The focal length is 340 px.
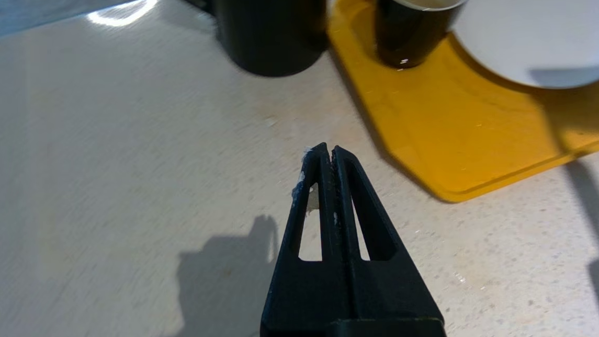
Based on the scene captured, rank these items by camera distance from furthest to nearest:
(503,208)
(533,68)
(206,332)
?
1. (533,68)
2. (503,208)
3. (206,332)

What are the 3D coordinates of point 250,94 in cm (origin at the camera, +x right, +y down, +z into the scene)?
(-5.6, -8.4, 39.0)

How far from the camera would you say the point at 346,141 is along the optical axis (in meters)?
0.36

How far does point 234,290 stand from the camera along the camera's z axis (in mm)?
305

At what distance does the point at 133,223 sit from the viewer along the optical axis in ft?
1.08

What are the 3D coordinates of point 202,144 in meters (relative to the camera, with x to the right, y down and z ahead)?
(-0.103, -0.025, 0.364)

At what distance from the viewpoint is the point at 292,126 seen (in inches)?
14.67

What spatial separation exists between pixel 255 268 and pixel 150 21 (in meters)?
0.34

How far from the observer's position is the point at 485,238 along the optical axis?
322mm

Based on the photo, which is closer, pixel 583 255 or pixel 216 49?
pixel 583 255

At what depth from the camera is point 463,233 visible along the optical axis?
32.3 cm

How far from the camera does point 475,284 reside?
0.30 meters

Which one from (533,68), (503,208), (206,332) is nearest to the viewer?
(206,332)

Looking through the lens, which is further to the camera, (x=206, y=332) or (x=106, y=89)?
(x=106, y=89)

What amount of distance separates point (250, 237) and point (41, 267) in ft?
0.64

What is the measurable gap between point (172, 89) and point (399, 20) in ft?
0.85

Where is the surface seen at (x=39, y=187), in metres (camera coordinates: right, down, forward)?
(-0.265, 0.020, 0.345)

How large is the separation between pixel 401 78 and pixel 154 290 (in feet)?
1.11

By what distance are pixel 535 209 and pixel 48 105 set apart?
530 millimetres

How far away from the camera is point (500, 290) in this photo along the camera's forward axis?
302 millimetres

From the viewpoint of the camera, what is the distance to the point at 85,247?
321mm

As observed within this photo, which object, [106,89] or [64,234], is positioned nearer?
[64,234]

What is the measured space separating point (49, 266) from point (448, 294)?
1.196 ft
